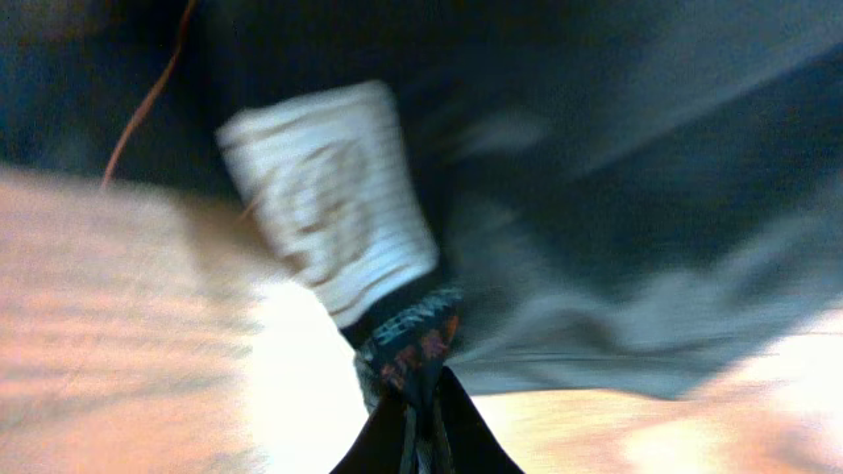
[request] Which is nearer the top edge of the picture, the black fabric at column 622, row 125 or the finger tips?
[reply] the black fabric at column 622, row 125
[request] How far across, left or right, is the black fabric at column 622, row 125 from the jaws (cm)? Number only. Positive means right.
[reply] 4.6
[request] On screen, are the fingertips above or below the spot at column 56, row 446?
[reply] above
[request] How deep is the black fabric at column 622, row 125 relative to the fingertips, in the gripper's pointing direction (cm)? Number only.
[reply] 2.7
